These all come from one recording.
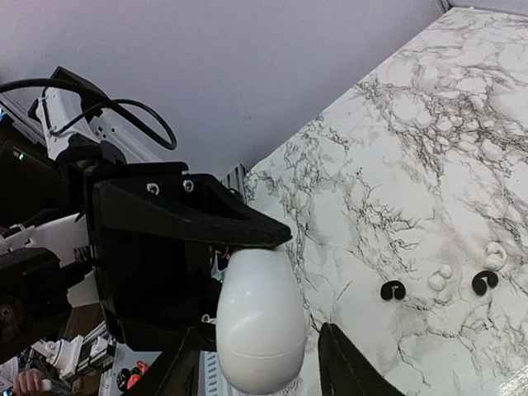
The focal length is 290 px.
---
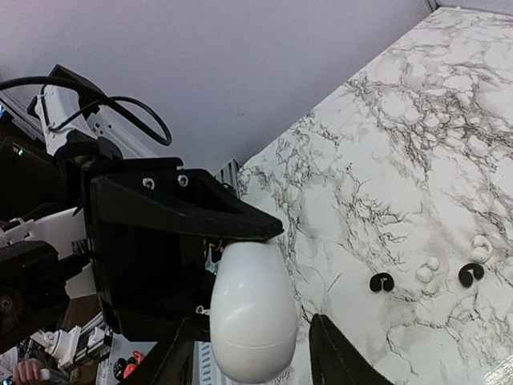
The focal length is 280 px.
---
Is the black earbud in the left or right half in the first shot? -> right
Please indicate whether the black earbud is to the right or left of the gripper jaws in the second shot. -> right
